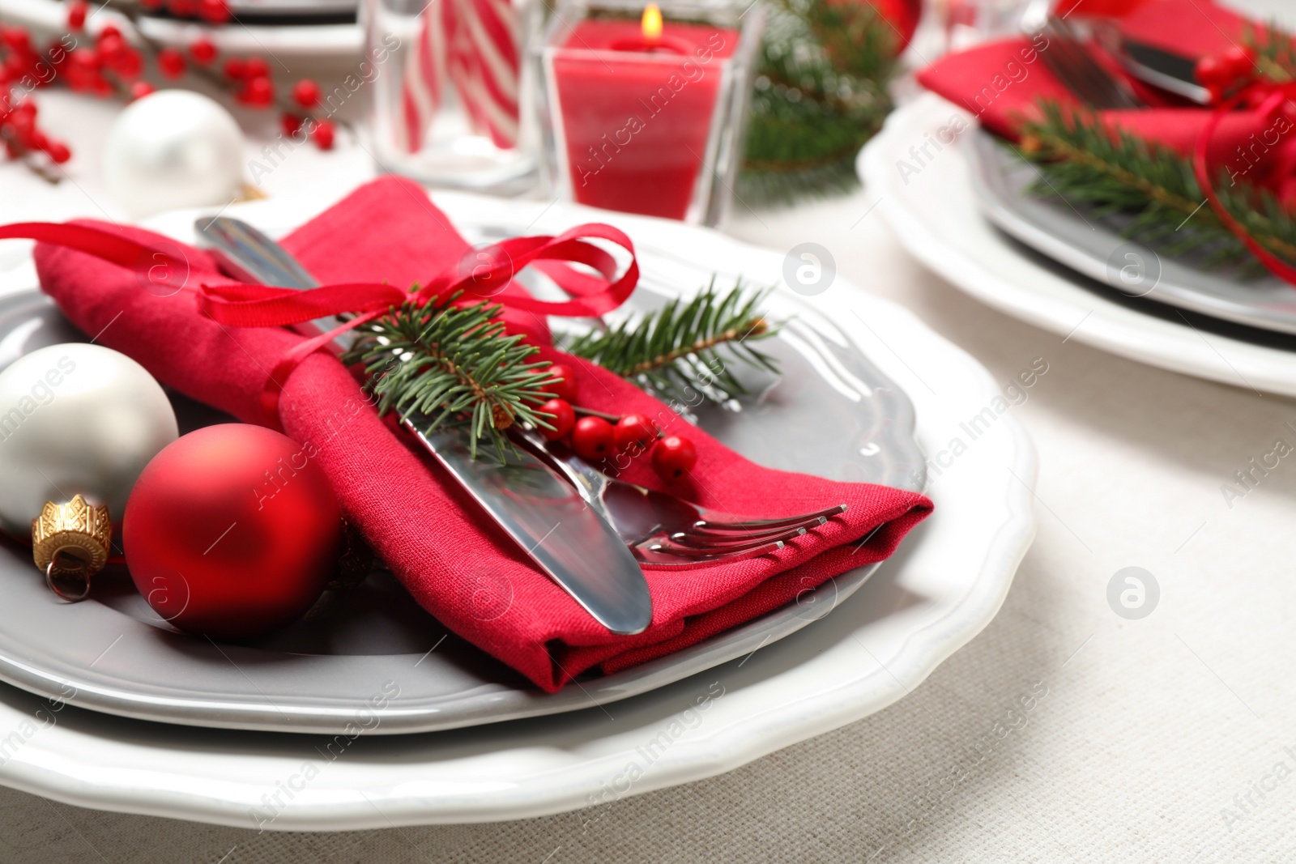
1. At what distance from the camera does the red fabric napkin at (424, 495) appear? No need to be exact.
44 cm
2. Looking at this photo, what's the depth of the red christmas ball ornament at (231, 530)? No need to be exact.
41 cm
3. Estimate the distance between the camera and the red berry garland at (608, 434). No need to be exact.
47 cm
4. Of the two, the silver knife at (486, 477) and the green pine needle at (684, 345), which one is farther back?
the green pine needle
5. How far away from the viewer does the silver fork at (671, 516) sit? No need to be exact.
46 cm
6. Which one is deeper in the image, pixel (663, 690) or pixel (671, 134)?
pixel (671, 134)
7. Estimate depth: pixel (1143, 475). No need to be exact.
55 cm
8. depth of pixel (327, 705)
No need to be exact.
39 cm
